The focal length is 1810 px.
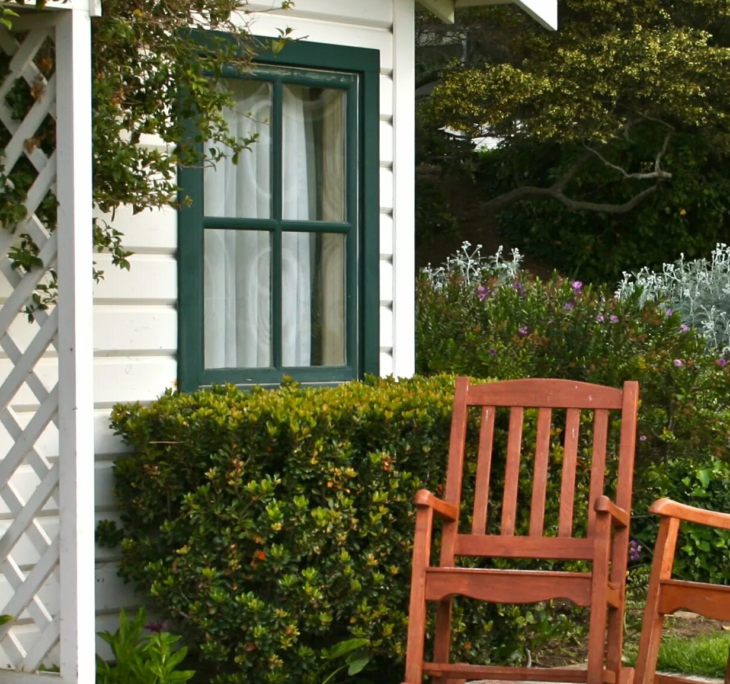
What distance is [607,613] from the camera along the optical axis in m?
6.25

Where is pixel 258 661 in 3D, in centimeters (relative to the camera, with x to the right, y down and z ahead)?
(-40, 120, 675)

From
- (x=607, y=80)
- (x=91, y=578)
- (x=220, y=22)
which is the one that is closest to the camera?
(x=91, y=578)

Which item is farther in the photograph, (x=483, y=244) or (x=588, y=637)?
(x=483, y=244)

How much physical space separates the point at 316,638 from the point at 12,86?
95.9 inches

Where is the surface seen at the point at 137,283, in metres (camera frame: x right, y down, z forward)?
(-0.93, -0.24, 7.41)

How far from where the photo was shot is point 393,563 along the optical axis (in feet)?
23.1

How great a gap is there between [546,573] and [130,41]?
2472 mm

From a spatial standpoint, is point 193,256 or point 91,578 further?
point 193,256

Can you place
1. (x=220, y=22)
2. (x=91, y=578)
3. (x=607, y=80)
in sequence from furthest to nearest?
1. (x=607, y=80)
2. (x=220, y=22)
3. (x=91, y=578)

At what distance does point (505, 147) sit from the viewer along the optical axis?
21115 mm

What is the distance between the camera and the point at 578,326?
9.84m

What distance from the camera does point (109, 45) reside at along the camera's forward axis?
6745mm

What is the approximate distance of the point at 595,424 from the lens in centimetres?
653

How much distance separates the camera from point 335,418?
6888 millimetres

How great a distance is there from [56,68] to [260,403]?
5.02ft

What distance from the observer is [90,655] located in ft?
20.1

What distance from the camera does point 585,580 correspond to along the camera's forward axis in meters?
6.14

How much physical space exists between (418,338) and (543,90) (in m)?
8.37

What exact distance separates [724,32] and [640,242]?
8.19 ft

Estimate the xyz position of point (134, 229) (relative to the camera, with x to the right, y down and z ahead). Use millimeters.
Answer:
(-945, -460, 7408)

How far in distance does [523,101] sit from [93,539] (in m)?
12.7

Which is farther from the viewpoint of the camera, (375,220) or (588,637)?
(375,220)
